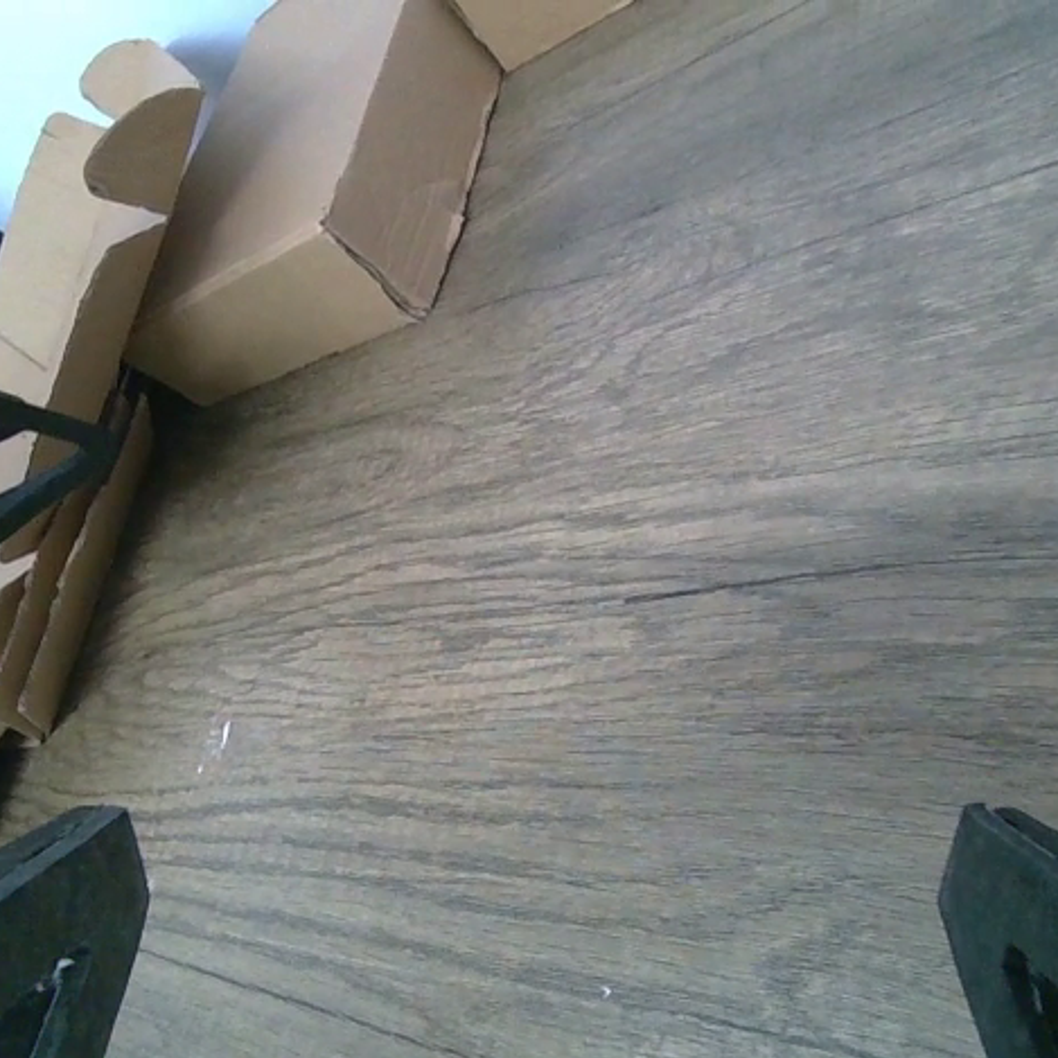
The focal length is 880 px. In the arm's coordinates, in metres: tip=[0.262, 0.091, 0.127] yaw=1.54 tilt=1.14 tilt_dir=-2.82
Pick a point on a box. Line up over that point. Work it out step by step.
Box: at (316, 224)
Where the gripper would land: (898, 977)
Gap right in the picture ≈ -0.150 m
Gap up in the picture ≈ 0.280 m
Picture right, in the arm's axes = (cos(yaw), sin(yaw)) = (cos(1.54), sin(1.54)) = (0.031, 1.000)
Picture up, in the arm's axes = (-sin(yaw), cos(yaw)) = (-1.000, 0.031)
Move = gap right × picture right + gap up × picture up = -0.150 × (0.031, 1.000) + 0.280 × (-1.000, 0.031) = (-0.285, -0.141) m
New position = tip + move = (0.262, 0.091) + (-0.285, -0.141) = (-0.023, -0.050) m
Length of the move = √((-0.285)² + (-0.141)²) = 0.318 m
Already lined up (within 0.02 m)? 0.318 ≥ 0.02, so no
